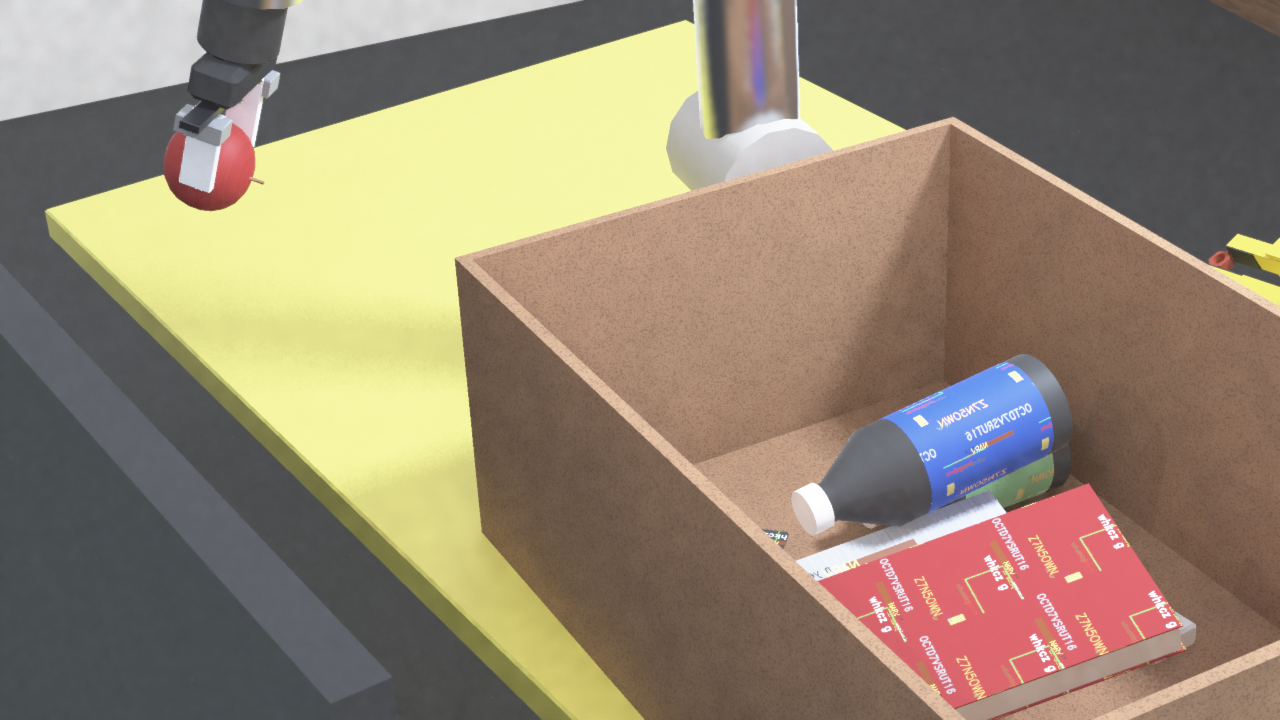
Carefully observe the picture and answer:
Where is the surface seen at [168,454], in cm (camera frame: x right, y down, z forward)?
(-15.9, 3.2, 74.8)

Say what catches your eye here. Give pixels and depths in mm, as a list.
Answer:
- nut [1222, 260]: 1644 mm

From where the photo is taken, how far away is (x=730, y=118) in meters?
1.604

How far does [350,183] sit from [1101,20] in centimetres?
289.1

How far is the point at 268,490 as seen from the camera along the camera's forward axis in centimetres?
323.4

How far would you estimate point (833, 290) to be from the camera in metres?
1.625

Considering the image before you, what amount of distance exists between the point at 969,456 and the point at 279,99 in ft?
10.761

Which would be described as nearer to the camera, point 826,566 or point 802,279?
point 826,566

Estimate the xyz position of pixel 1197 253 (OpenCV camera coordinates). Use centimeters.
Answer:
(93.8, -17.9, 373.2)

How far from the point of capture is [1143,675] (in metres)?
1.398

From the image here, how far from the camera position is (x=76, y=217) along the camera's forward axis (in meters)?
2.047

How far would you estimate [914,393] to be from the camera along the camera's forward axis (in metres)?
1.705

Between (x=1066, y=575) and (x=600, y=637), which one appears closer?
(x=1066, y=575)

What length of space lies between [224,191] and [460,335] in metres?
0.379

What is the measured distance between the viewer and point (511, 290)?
1.487 m

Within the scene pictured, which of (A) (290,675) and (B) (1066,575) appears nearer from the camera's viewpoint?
(A) (290,675)

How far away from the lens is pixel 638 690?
1.383m

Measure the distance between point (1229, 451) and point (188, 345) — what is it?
2.805ft
